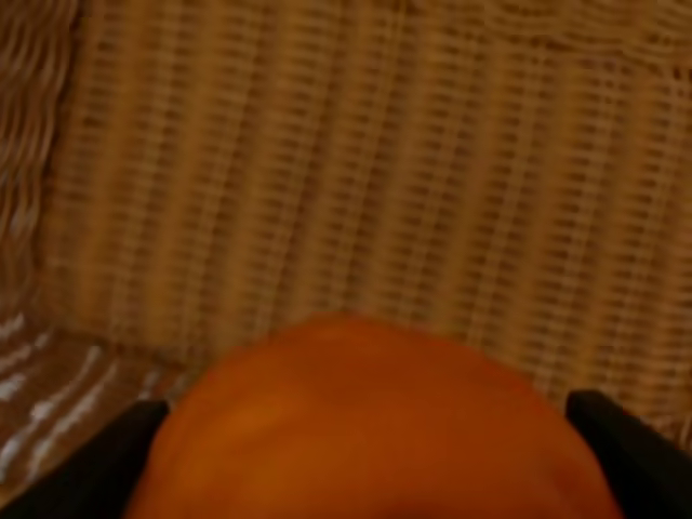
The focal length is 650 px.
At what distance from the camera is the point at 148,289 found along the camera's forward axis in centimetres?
24.0

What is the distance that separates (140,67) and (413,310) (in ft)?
0.432

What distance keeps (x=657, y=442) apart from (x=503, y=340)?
0.473 feet

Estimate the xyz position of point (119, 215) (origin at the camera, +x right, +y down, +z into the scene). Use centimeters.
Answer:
(-8.1, -1.7, 23.6)

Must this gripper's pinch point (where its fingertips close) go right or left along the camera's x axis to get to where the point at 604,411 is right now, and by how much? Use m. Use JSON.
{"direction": "right", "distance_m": 0.043}

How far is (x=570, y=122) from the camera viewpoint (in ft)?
0.793

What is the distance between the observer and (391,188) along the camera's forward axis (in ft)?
0.789

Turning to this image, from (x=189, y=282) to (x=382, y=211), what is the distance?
0.076 m

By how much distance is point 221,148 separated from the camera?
0.772ft

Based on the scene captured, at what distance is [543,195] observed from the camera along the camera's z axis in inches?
9.60

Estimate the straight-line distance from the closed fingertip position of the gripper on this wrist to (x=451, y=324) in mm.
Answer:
133

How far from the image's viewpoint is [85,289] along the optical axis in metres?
0.239

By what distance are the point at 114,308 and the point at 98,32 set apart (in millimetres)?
97

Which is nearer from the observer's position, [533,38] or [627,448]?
[627,448]

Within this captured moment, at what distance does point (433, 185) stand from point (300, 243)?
54 mm

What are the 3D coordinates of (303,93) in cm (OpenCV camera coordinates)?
(-1.5, -6.1, 23.5)

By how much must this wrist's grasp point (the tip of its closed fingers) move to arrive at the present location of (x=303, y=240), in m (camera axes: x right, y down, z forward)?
(-0.020, -0.039, 0.121)

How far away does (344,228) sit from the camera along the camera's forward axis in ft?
0.791

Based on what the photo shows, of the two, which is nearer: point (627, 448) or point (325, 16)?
point (627, 448)

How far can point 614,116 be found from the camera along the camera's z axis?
24.2 cm

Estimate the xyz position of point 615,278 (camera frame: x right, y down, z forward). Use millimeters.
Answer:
(103, 6, 248)

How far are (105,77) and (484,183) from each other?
141mm

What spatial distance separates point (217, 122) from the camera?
23.4 cm

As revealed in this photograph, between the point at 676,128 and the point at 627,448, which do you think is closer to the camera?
the point at 627,448
